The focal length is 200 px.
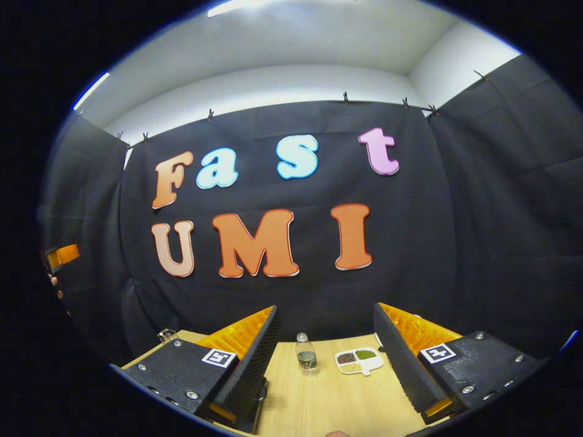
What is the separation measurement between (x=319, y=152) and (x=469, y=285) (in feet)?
3.275

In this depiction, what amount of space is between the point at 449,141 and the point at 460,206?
430 mm

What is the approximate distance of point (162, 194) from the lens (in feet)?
2.708

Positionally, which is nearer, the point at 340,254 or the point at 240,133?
the point at 340,254

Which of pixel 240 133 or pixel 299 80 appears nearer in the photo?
pixel 240 133

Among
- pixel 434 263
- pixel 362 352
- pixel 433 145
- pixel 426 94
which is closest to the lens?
pixel 362 352

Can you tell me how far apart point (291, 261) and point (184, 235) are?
0.494 metres

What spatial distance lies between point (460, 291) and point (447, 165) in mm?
748

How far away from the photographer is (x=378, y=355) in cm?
45.0

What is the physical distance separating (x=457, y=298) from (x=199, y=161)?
1.469m

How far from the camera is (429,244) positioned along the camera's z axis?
717mm

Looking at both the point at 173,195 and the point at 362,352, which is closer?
the point at 362,352

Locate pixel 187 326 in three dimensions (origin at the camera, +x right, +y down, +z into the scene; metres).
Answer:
(-0.543, 0.584, 0.719)

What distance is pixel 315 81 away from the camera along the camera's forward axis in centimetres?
103.1

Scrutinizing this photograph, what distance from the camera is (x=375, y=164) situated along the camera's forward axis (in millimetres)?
809

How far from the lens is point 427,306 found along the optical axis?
668 millimetres

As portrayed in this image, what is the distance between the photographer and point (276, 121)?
0.878m

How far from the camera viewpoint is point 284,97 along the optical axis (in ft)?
3.311

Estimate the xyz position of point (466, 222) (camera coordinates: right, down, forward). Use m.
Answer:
(0.803, 0.015, 0.632)

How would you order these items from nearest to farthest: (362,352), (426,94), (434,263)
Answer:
(362,352) < (434,263) < (426,94)

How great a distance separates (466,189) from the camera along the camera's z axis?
2.092 ft

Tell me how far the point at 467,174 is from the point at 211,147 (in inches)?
50.34

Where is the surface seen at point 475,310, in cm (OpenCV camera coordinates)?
(79.0, 47.1, 46.5)
